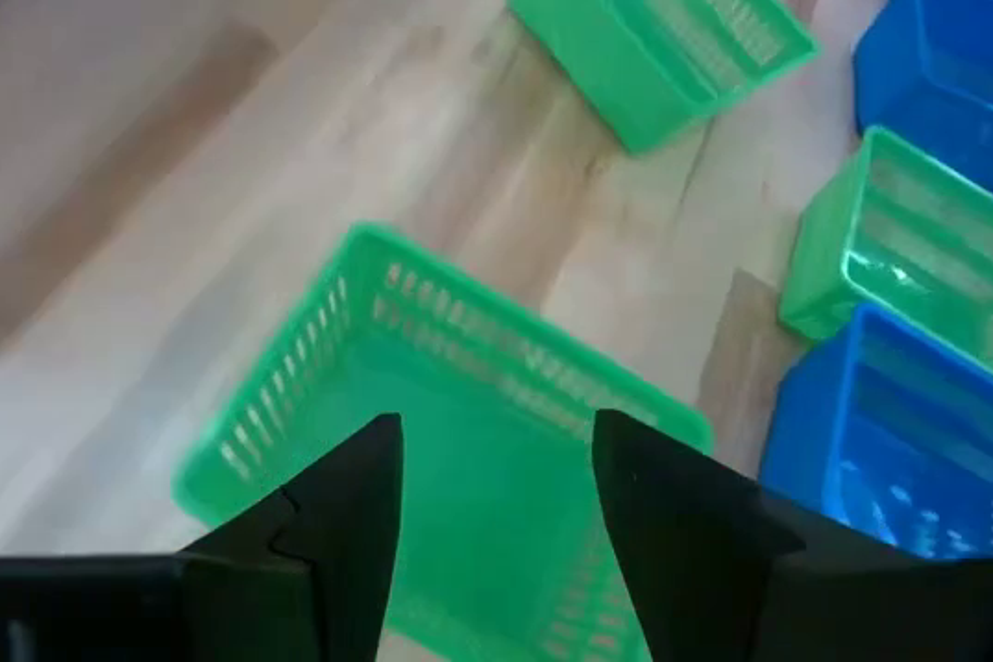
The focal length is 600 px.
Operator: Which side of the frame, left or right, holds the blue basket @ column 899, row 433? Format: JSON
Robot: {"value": "right"}
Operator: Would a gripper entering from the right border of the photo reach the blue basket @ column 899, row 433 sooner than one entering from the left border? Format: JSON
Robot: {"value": "yes"}
